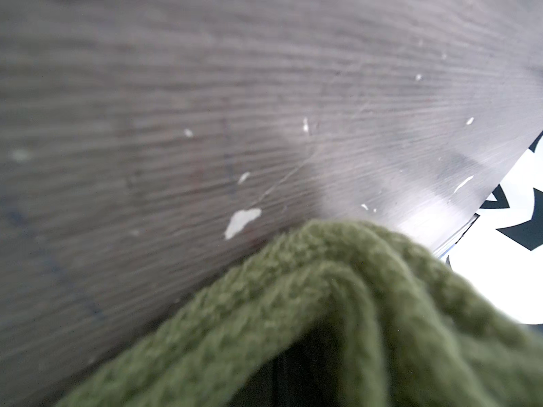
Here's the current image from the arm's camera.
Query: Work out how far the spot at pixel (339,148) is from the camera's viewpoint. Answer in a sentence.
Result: It's roughly 2.6 inches from the lens.
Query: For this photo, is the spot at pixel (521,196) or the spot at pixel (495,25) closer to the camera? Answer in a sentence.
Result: The spot at pixel (495,25) is closer to the camera.
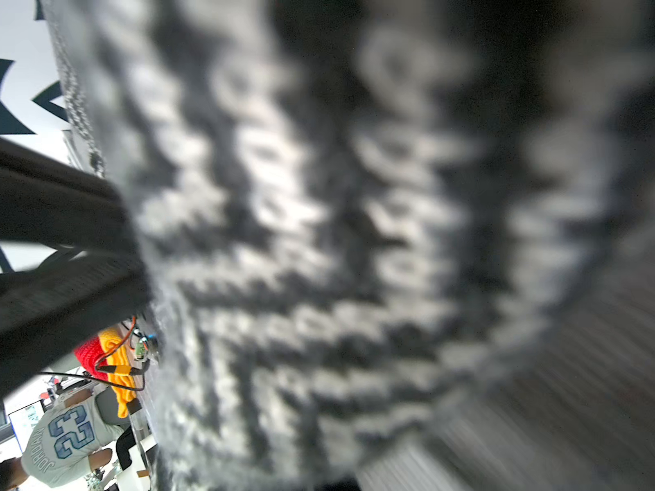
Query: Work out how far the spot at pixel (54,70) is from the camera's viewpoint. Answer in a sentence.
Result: It's roughly 16.2 inches from the lens.
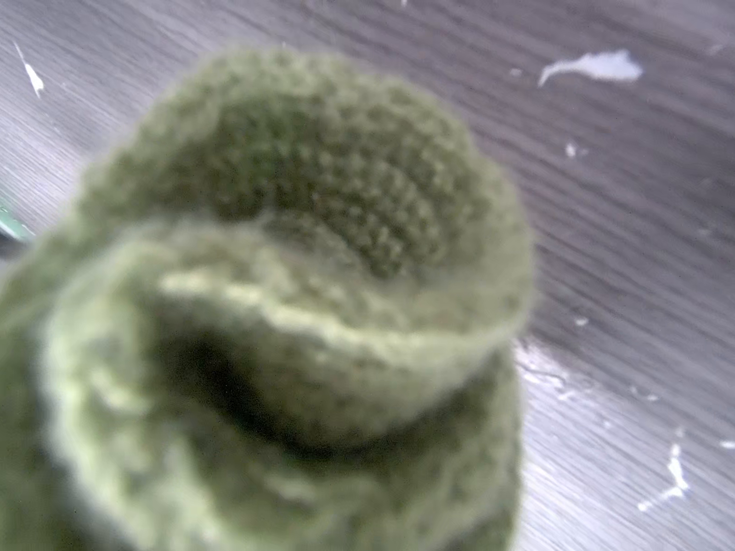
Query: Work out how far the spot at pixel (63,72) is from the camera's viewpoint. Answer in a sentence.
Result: It's roughly 4.5 inches from the lens.
